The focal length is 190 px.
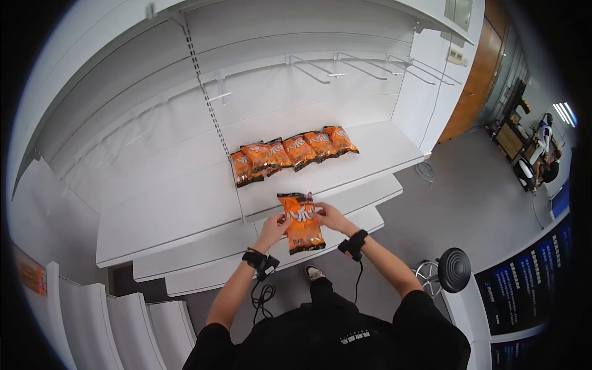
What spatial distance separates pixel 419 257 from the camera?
1.187 meters

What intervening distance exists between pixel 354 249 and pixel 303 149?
420 mm

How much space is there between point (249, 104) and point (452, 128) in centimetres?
214.3

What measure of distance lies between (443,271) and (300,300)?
88.6 centimetres

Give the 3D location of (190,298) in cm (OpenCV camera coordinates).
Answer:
(-78.5, 81.1, 110.5)

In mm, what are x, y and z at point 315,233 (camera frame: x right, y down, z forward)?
(60, 119, 525)

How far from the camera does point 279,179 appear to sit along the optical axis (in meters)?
0.706

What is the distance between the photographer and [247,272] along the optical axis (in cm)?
38.8

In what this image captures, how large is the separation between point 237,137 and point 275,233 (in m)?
0.433

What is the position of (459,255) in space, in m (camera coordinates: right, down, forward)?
(0.965, 0.376, 0.747)

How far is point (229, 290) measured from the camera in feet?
1.153

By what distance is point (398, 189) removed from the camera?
97.8cm

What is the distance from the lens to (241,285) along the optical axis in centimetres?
37.1

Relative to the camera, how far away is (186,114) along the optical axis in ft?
1.704

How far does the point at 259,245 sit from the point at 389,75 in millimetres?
840

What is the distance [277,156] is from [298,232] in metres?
0.323

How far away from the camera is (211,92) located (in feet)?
1.652

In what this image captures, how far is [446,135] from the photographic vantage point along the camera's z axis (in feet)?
5.096
